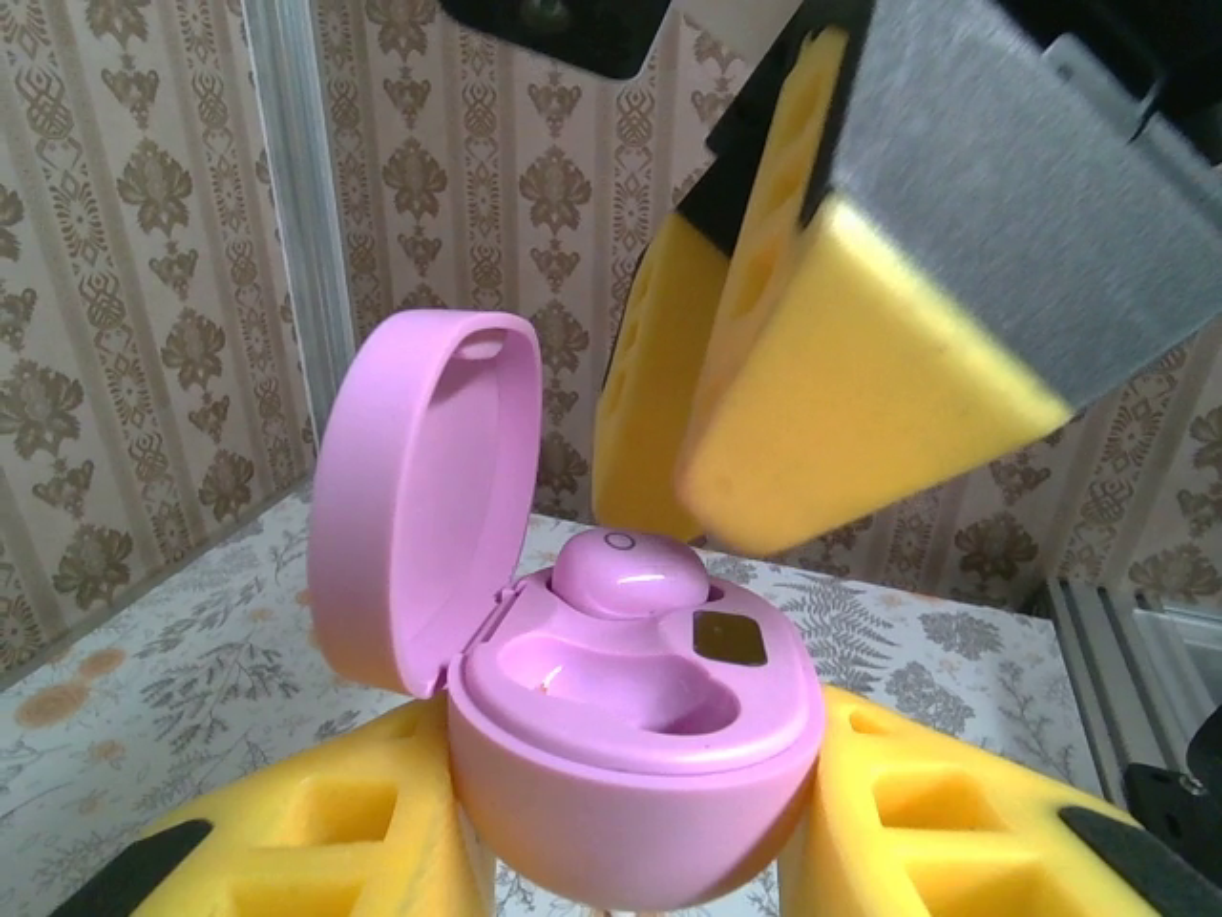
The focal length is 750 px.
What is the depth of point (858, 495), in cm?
8.3
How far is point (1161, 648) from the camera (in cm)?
57.3
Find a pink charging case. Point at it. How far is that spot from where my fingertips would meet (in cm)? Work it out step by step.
Where the fingertips would meet: pixel (631, 732), depth ~ 9.4 cm
Pink charging case: pixel (638, 702), depth ~ 8.0 cm
Forward = object depth - fingertip depth = 8.0 - 9.4 = -1.4 cm
Right of the fingertips ~ 0.0 cm
Down from the fingertips ~ -0.8 cm
Distance = sqrt(forward**2 + right**2 + down**2) = sqrt((-1.4)**2 + 0.0**2 + (-0.8)**2) = 1.6 cm
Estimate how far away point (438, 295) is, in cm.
73.6
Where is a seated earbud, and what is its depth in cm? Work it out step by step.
Pixel: (613, 574)
Opposite edges: (552, 574), (707, 574)
Apparent size = 707 - 552 = 155 px
Physical size ~ 2.0 cm
Depth = focal length * physical size / apparent size = 750 * 2.0 / 155 = 9.7 cm
